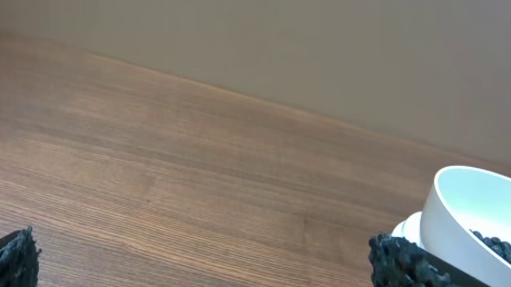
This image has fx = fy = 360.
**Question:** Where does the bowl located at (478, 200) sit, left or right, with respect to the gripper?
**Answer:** right

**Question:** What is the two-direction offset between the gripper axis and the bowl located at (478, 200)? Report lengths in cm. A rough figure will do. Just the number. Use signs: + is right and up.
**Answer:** 26, -15

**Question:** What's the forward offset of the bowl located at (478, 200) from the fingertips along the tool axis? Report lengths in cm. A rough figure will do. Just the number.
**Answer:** 21

